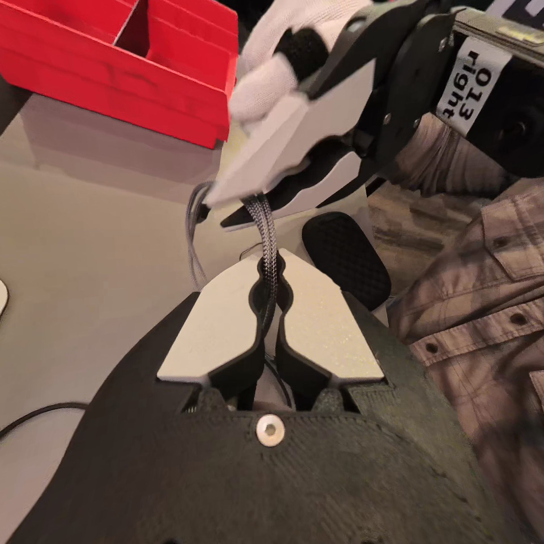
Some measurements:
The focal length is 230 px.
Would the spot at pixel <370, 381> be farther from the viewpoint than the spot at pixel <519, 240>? No
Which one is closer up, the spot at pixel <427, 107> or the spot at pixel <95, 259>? The spot at pixel <427, 107>
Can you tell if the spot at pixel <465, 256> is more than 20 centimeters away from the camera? Yes
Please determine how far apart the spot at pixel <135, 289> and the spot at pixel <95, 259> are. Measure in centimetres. 5.7 centimeters
